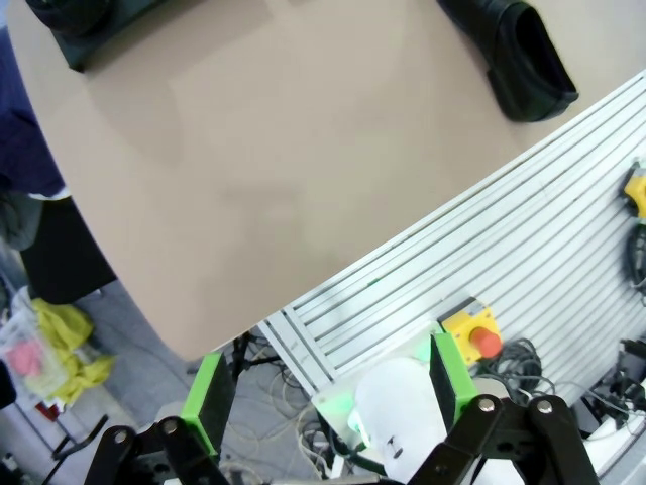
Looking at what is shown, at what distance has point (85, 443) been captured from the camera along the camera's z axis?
1.134m

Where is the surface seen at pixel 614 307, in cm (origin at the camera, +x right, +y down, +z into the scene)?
(64.2, 13.0, 63.0)

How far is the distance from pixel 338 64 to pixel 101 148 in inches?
11.11

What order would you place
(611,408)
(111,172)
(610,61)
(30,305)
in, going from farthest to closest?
(30,305) > (611,408) > (610,61) > (111,172)

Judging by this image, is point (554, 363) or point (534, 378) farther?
point (554, 363)

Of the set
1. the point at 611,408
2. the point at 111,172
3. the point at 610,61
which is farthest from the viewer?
the point at 611,408

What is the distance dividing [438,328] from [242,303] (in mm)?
334

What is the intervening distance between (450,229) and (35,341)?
1.459 meters

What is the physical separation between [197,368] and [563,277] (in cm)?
129.7

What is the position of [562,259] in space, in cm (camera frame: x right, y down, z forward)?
(44.5, 1.9, 59.1)

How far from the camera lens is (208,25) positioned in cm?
34.2

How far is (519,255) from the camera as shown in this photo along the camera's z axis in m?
0.578

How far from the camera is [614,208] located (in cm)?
58.9

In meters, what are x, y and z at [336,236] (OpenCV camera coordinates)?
(0.011, -0.013, 0.397)

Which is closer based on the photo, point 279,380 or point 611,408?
point 611,408

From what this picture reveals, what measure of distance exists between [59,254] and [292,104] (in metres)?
0.858

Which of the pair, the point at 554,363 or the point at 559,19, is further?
the point at 554,363

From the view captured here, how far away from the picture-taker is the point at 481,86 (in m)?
0.386

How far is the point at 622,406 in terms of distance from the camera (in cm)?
56.0

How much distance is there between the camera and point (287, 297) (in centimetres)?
40.2

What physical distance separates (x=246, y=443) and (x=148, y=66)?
150.2 centimetres

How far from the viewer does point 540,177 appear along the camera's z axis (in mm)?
559

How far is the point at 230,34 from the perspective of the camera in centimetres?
34.7
